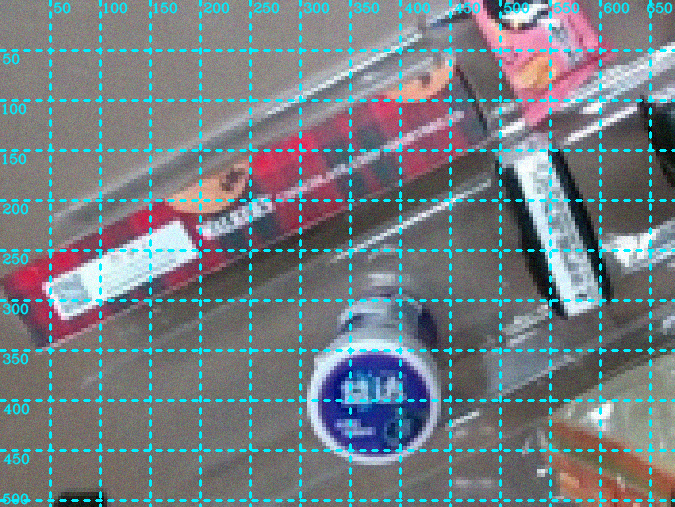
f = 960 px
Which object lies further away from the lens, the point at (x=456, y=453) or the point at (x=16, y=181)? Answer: The point at (x=16, y=181).
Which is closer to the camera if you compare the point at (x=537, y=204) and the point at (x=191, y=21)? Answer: The point at (x=537, y=204).
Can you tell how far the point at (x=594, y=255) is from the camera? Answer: 40.5 cm.
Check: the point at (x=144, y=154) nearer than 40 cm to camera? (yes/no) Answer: No.
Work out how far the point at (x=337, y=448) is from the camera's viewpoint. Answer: 40.4 cm.
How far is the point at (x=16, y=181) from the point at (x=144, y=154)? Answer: 7.7 cm.
